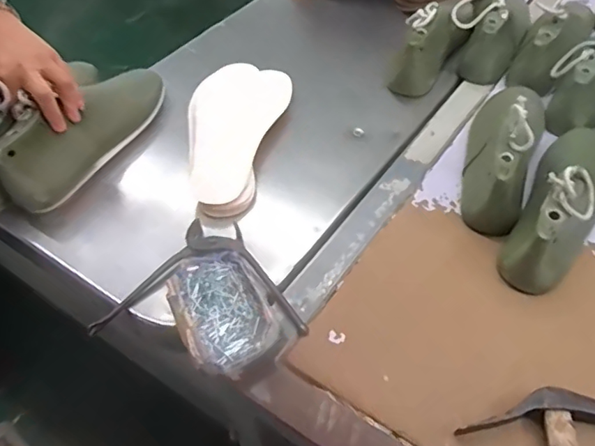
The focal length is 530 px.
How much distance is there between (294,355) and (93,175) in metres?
0.33

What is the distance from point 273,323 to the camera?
0.49 m

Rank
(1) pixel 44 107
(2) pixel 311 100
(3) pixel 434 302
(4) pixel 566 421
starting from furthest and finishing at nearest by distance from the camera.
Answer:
(2) pixel 311 100, (1) pixel 44 107, (3) pixel 434 302, (4) pixel 566 421

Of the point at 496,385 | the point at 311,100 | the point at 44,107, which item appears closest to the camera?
the point at 496,385

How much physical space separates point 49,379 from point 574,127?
1239 mm

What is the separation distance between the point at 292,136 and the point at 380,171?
0.387 feet

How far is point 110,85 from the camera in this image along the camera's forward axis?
706 mm

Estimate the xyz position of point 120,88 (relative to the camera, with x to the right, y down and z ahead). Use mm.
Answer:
(-231, -177, 709)

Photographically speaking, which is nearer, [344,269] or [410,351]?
[410,351]

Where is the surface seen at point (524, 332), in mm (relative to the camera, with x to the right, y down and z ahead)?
(216, 105, 491)

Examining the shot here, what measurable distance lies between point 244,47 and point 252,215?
34.6cm

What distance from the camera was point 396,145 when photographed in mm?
663

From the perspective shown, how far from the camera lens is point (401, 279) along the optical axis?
0.53m

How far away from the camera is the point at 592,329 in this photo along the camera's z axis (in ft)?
1.58

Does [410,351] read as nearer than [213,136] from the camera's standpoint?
Yes

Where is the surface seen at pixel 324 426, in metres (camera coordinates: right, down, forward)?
(0.022, 0.169, 0.438)

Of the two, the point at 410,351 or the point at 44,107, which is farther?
the point at 44,107

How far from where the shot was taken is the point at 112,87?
704mm

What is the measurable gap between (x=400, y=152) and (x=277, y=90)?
21.1 cm

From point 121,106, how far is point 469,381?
52.4 centimetres

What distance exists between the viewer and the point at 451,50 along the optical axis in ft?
2.57

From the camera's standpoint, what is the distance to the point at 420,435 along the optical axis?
1.408 feet

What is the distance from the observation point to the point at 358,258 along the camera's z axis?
549 millimetres
